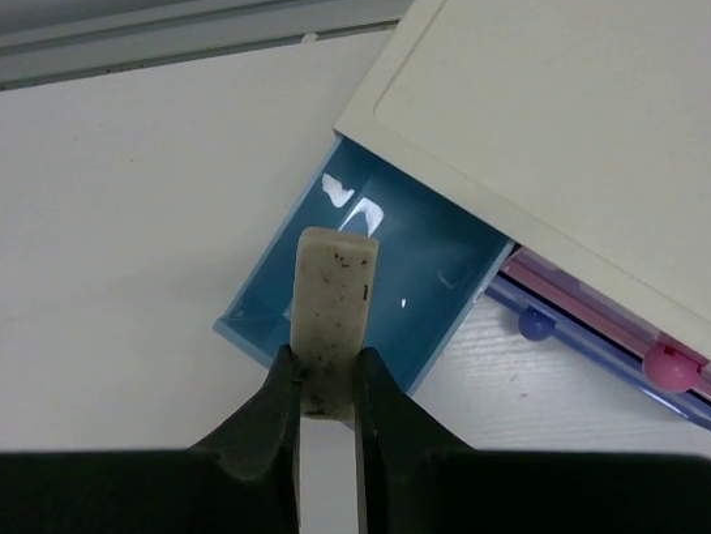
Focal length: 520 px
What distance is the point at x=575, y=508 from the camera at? Around 32mm.
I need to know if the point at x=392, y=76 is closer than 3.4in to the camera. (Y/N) N.
